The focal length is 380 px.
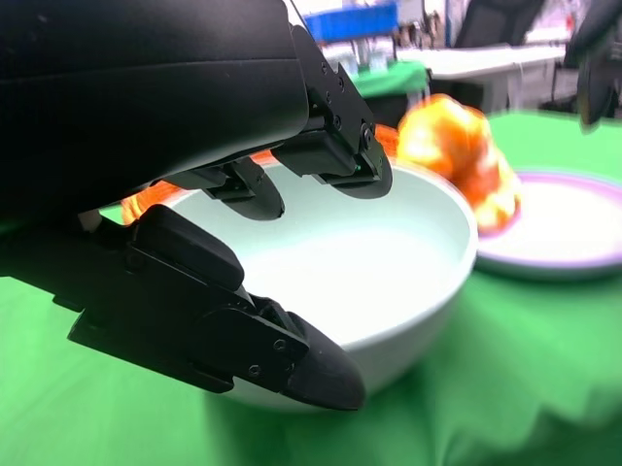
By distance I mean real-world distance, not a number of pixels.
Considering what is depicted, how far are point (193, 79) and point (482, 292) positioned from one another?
28.9 centimetres

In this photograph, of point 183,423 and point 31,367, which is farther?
point 31,367

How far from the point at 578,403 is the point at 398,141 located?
0.288 meters

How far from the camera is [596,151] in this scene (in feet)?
1.716

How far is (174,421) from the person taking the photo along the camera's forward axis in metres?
0.230

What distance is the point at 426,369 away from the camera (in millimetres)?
240

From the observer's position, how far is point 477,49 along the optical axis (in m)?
1.880

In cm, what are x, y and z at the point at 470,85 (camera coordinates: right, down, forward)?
(59.0, -57.2, 145.8)

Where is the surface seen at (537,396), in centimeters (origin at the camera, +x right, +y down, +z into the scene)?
(12.5, 9.2, 21.3)

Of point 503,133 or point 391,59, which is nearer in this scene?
point 503,133

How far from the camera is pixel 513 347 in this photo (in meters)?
0.246

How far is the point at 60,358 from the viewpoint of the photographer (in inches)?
11.56

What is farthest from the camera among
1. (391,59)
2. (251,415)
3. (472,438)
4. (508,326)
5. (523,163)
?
(391,59)

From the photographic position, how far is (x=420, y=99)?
1073 mm

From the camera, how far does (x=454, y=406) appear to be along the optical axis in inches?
8.44

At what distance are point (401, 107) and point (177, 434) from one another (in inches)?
39.91

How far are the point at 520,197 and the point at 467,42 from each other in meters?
1.840

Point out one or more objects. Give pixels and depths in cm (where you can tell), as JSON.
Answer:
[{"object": "bread", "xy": [458, 145], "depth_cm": 38.7}, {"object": "bowl", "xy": [389, 262]}]
